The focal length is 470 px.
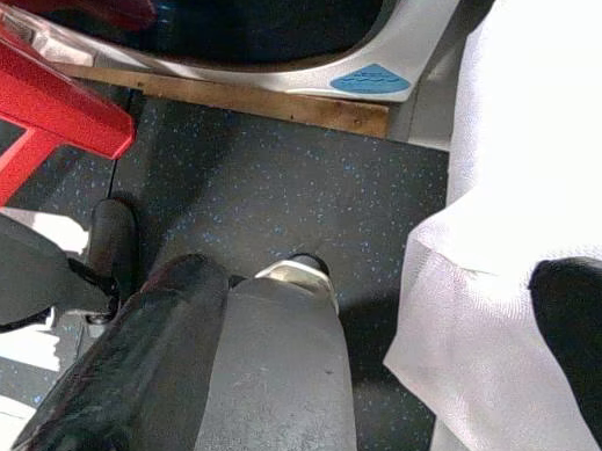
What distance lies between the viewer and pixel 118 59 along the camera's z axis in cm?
66.1

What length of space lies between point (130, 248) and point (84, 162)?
139 mm

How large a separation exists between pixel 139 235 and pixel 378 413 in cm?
38.8

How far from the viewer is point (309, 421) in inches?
4.47

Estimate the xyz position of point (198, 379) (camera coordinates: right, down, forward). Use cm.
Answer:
(-1.6, 2.5, 7.5)

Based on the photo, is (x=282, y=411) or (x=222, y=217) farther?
(x=222, y=217)

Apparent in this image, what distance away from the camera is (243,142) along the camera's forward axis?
0.616 meters

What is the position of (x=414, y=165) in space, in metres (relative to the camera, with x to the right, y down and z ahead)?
(0.147, -0.078, 0.599)

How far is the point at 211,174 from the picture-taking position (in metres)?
0.617

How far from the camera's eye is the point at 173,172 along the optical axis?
2.038ft

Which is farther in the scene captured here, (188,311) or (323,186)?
(323,186)

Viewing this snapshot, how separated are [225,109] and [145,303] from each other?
0.577 meters

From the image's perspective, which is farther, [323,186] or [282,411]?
[323,186]

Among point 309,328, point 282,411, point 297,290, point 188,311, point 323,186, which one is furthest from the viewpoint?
point 323,186

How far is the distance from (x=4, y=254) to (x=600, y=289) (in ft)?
1.240

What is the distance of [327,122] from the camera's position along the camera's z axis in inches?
26.28

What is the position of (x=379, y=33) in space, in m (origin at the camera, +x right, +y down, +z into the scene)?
(0.073, -0.176, 0.426)

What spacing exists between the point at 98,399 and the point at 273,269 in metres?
0.219

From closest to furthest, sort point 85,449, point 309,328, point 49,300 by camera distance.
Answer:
point 85,449, point 309,328, point 49,300

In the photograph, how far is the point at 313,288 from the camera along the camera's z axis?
248 mm

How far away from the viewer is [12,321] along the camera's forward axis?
357 mm

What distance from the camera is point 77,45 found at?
70.1cm

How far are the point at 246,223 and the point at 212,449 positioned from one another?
52.1 centimetres
